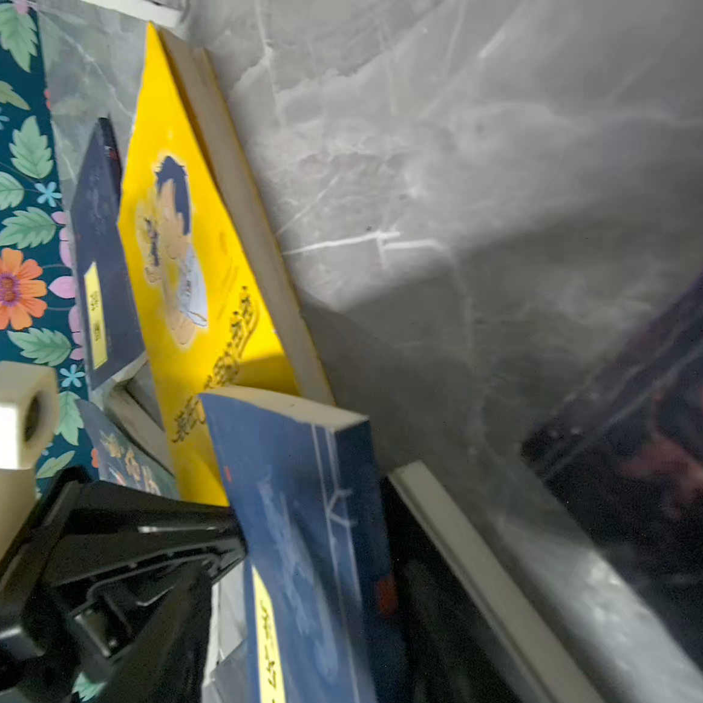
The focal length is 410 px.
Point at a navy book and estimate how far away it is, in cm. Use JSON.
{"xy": [114, 356], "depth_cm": 35.4}
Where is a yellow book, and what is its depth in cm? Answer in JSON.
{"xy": [222, 328], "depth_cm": 19.6}
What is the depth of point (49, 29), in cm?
47.5
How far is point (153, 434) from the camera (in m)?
0.328
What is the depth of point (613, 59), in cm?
8.2
